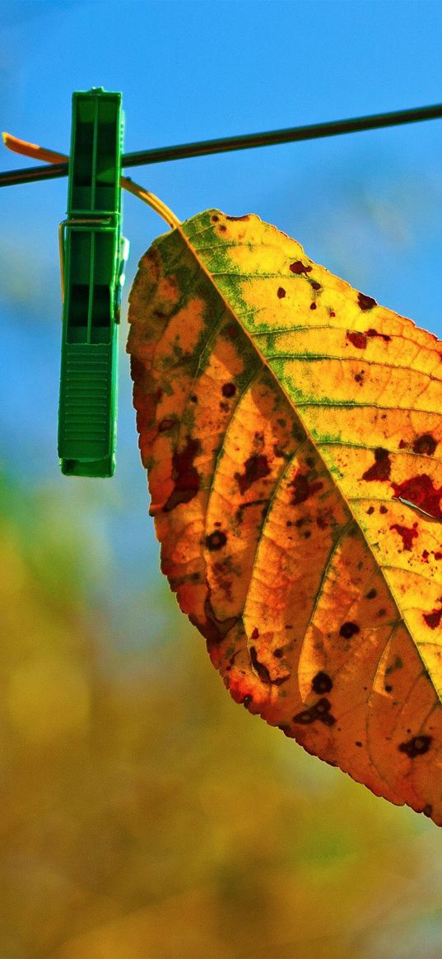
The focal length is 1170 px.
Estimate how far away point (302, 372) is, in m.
0.21
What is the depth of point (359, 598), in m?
0.20
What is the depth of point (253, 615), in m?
0.20
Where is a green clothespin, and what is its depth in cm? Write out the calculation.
Pixel: (90, 286)
Edges: (87, 476), (99, 87)
Size in pixels = sqrt((99 - 87)**2 + (476 - 87)**2) = 389 px
Real size ~ 7.2 cm
Distance = focal length * real size / size in pixels = 1170 * 7.2 / 389 = 21.7 cm
